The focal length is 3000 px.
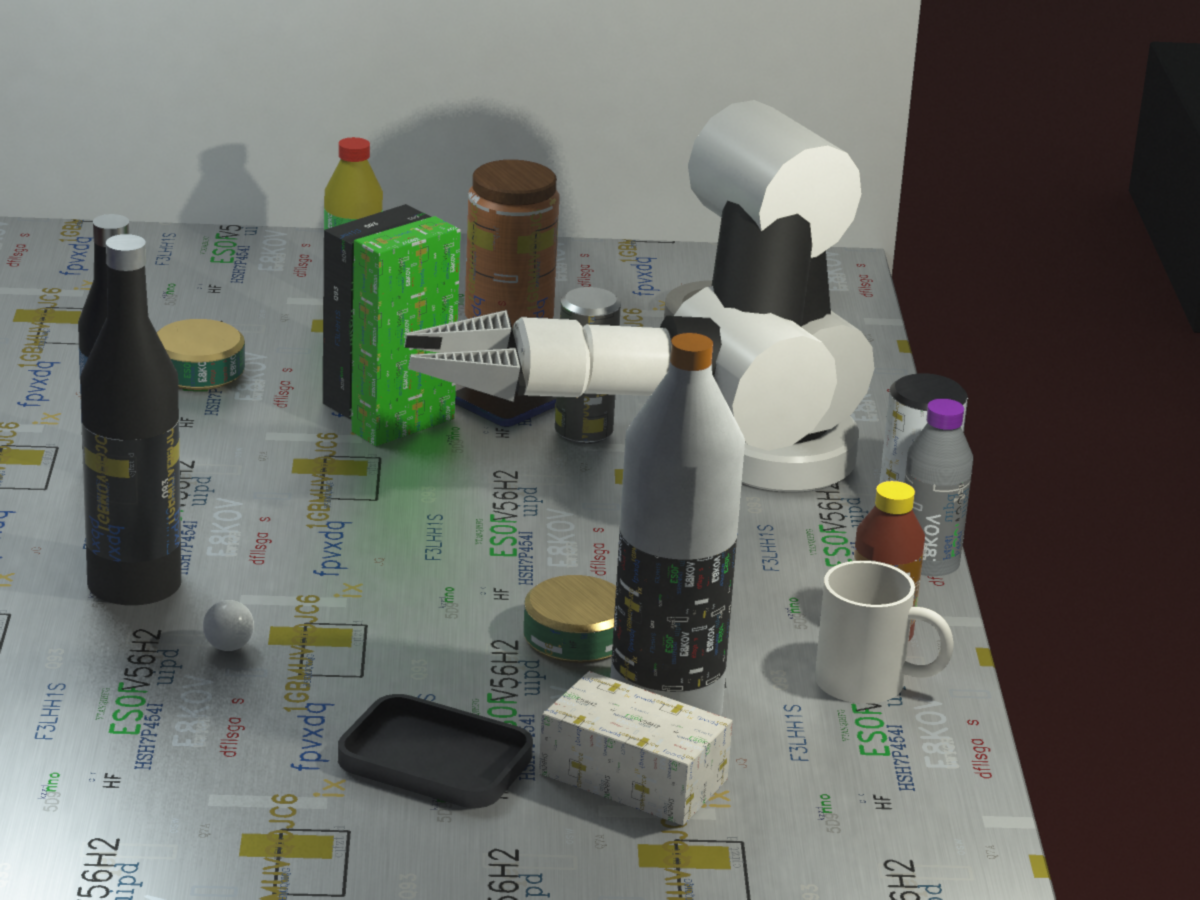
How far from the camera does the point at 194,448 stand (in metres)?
2.640

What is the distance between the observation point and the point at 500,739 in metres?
2.253

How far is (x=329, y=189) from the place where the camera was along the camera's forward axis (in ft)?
9.383

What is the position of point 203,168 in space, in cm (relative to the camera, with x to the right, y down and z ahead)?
(-40.2, -28.5, 303.9)

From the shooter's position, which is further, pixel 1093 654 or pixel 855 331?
pixel 1093 654

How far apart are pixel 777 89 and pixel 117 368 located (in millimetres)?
941

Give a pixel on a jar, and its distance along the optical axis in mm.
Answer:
(512, 240), 2821 mm

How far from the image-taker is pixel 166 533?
2387mm

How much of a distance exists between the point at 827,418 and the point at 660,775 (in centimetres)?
54.3

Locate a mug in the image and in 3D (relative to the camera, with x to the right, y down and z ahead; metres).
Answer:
(871, 633), at (0.208, 0.141, 2.299)

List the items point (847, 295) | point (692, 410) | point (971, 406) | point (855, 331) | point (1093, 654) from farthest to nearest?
point (971, 406), point (1093, 654), point (847, 295), point (855, 331), point (692, 410)

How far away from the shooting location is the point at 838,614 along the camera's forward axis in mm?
2303

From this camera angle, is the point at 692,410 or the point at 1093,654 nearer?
the point at 692,410

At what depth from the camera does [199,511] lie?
8.340 ft

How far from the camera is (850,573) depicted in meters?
2.349

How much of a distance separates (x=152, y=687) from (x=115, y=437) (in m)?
0.197

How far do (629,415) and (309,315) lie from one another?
356mm

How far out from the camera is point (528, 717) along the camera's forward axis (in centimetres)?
228.7

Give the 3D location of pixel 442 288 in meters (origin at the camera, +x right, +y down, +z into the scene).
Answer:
(-0.139, -0.142, 2.639)
